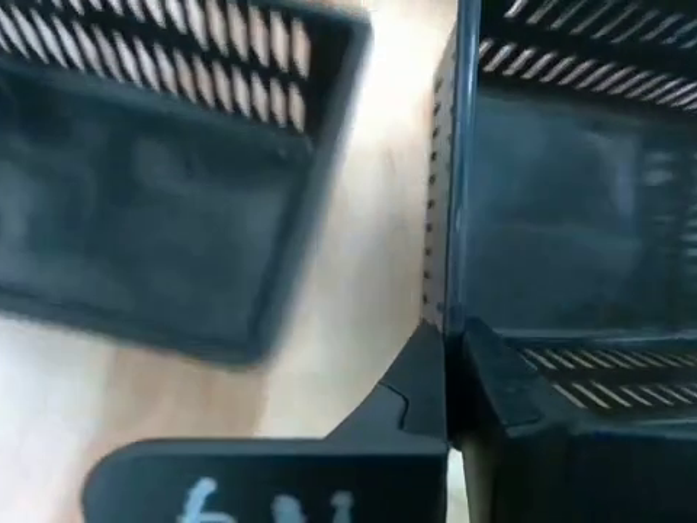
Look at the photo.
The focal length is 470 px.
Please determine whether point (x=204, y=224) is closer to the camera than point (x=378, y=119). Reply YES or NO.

YES

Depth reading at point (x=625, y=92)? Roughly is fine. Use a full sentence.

From where the picture was taken, point (x=625, y=92) is about 7 inches away.

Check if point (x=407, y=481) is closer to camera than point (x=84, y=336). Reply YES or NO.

YES

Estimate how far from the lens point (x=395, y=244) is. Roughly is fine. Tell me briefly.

By my estimate, point (x=395, y=244) is 7 inches from the camera.

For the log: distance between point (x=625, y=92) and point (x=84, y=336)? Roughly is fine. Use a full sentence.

Point (x=84, y=336) lies at a distance from point (x=625, y=92) of about 9 inches.

